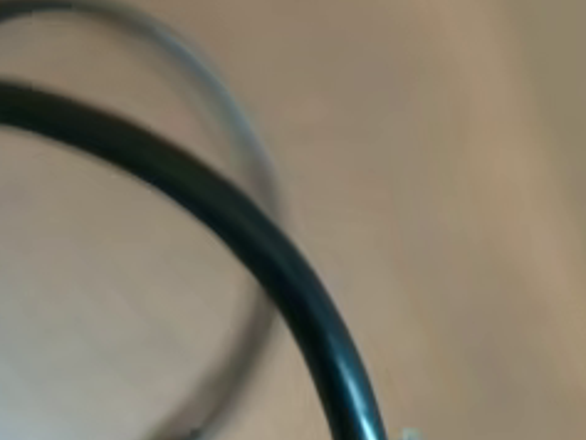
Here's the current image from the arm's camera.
Question: What depth does the camera see the spot at pixel <191, 25> at? Roughly is fine. Spell it out.
Answer: two hundred fifty-six millimetres

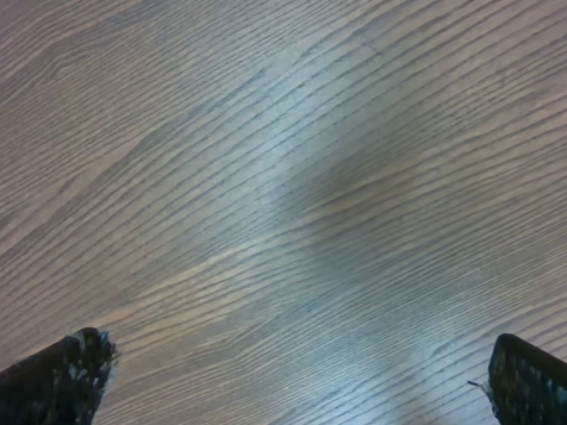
Question: What depth does the camera see the spot at pixel <341, 64> at? Roughly is fine. Spell it out.
Answer: three hundred six millimetres

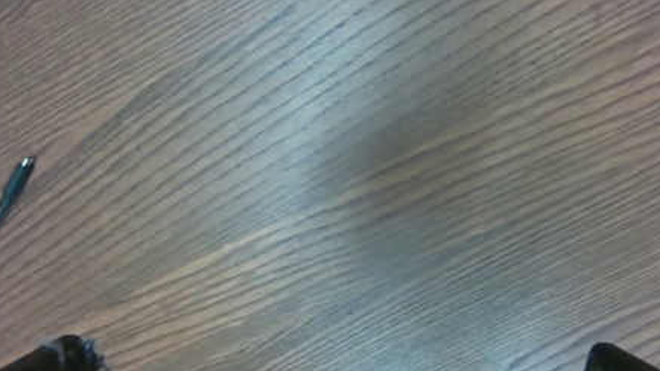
Question: What depth does the camera see the spot at pixel <263, 341> at? Roughly is fine. Spell it out.
Answer: three hundred fifty-five millimetres

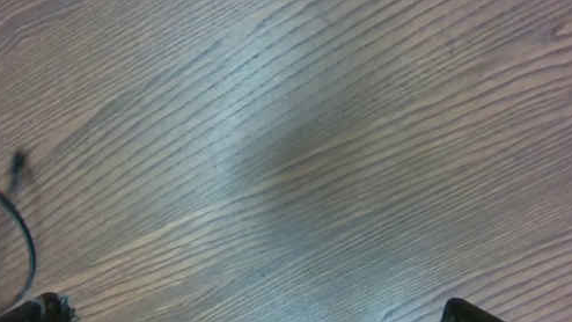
Question: What depth does the camera see the spot at pixel <11, 55> at? Roughly is fine. Spell it out.
Answer: three hundred thirteen millimetres

